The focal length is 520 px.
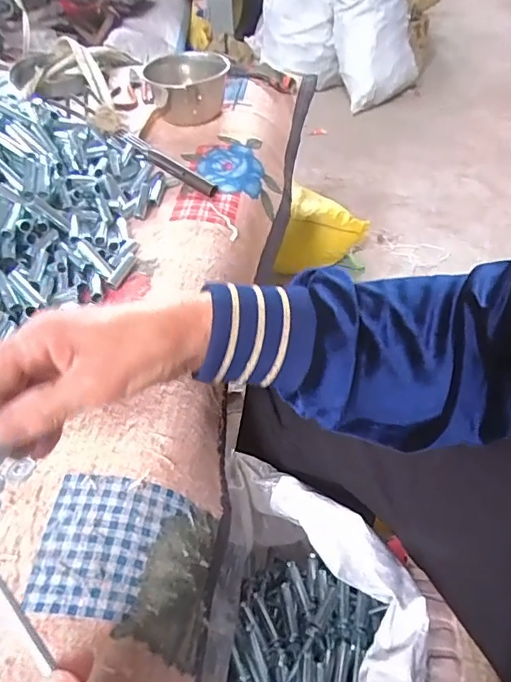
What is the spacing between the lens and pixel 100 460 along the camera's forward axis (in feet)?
1.151

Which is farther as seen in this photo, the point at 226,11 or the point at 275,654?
the point at 226,11

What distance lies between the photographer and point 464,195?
1539 millimetres

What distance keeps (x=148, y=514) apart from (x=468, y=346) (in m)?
0.230

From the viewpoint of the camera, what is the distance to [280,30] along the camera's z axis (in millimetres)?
1920

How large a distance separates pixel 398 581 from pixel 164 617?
0.177 m

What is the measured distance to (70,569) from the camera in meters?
0.301

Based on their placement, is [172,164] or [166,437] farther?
[172,164]

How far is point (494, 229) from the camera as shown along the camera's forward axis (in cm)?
135.5

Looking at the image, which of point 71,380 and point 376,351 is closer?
point 71,380

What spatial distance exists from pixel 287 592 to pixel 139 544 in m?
0.230

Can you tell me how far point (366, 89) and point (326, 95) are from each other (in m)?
0.155

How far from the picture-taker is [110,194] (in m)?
0.567

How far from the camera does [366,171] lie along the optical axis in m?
1.638

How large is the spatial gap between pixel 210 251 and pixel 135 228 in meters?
0.100

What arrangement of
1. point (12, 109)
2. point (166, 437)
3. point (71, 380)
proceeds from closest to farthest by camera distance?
point (71, 380) < point (166, 437) < point (12, 109)

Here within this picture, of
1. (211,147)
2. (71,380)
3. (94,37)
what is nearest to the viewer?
(71,380)

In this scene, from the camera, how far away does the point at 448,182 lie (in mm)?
1606

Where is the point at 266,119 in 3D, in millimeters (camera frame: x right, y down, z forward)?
(16, -324, 755)

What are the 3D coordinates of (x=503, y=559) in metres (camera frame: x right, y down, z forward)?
(0.190, 0.167, 0.395)

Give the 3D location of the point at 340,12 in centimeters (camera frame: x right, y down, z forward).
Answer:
(31.2, -120.7, 189.4)

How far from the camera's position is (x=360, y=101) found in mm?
2038

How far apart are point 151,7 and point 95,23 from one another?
0.788 feet
